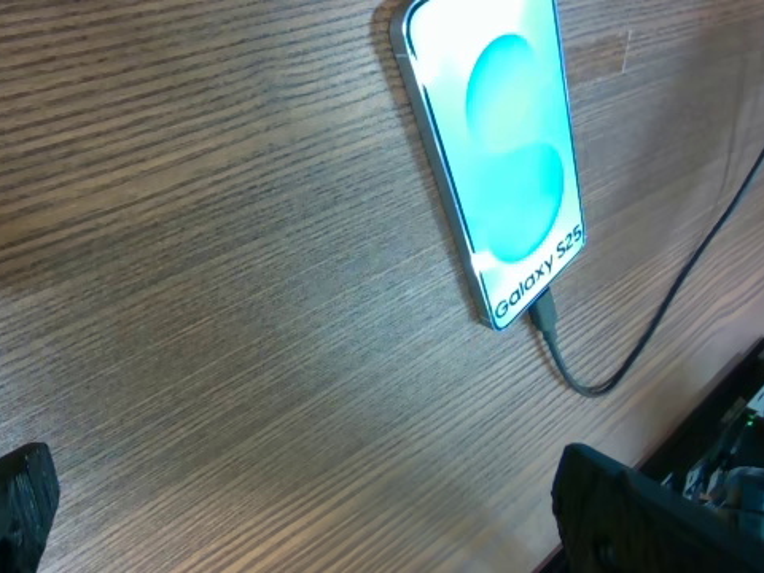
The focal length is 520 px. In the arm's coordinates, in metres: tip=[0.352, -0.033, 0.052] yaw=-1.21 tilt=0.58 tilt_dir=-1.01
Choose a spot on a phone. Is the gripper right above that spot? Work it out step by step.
Phone: pixel (478, 46)
Where the gripper would land: (180, 336)
Offset right in the image ≈ 0.105 m
Offset up in the image ≈ 0.082 m
Image right, in the arm's axes = (cos(yaw), sin(yaw)) = (cos(-1.21), sin(-1.21)) = (0.353, -0.936)
Image up, in the arm's axes = (-sin(yaw), cos(yaw)) = (0.936, 0.353)
Move = offset right · image right + offset up · image up = 0.105 · (0.353, -0.936) + 0.082 · (0.936, 0.353) = (0.114, -0.069) m
New position = tip + move = (0.352, -0.033) + (0.114, -0.069) = (0.466, -0.102) m
Length of the move = √(0.114² + (-0.069)²) = 0.133 m
Lined up (within 0.02 m)? 0.133 ≥ 0.02, so no
